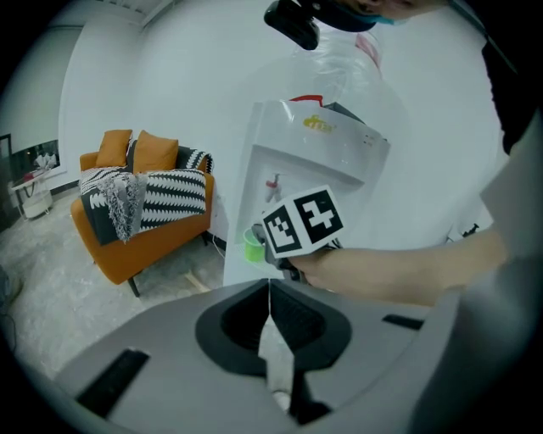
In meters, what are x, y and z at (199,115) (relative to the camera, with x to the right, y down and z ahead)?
(-0.433, -0.618, 0.590)

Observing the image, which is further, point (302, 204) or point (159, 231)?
point (159, 231)

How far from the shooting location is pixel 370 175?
0.202 m

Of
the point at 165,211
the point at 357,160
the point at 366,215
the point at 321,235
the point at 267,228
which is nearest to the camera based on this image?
the point at 321,235

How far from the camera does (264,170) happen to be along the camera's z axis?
0.297 m

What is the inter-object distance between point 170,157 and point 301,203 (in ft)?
2.697

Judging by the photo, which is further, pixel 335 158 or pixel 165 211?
pixel 165 211

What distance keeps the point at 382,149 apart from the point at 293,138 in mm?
172

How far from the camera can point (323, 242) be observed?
0.414 feet

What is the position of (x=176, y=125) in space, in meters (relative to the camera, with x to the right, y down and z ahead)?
(-0.669, -0.657, 0.661)

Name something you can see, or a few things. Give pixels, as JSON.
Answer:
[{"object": "cup", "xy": [252, 245]}]

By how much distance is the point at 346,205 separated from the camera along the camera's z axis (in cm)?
26.4

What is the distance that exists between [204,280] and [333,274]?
0.738 meters

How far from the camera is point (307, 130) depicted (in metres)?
0.208

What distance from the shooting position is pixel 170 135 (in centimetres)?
71.0

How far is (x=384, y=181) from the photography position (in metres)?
0.422

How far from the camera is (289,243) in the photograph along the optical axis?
138 mm

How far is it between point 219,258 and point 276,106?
879 millimetres
